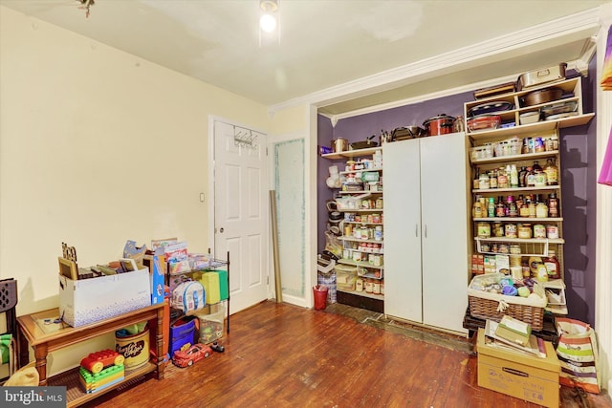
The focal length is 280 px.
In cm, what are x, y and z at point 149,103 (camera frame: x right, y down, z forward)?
(-145, -93, 263)

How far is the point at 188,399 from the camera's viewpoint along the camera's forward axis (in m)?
1.88

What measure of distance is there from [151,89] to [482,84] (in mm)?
3361

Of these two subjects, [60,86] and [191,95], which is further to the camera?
[191,95]

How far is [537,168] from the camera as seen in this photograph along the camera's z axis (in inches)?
104

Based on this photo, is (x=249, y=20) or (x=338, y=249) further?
(x=338, y=249)

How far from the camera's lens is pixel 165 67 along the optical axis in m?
2.74

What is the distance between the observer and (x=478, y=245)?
288cm

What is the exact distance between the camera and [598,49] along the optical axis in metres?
2.10

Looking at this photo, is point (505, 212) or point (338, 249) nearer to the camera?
point (505, 212)

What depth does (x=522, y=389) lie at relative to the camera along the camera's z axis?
1854 mm

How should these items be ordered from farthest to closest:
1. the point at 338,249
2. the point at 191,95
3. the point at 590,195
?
the point at 338,249, the point at 191,95, the point at 590,195

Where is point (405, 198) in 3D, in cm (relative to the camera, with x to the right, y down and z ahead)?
(108, -6, 308)

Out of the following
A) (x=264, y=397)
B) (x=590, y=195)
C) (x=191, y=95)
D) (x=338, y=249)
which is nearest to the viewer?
(x=264, y=397)

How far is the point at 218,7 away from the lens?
1.90m

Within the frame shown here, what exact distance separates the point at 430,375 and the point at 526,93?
259cm

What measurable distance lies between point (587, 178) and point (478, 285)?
52.9 inches

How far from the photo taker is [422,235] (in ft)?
9.75

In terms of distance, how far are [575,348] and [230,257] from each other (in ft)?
10.1

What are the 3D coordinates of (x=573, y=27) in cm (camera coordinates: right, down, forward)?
(193, -128, 205)

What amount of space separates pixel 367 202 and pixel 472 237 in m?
1.22

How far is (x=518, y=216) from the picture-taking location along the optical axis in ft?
8.89

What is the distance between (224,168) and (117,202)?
115 centimetres
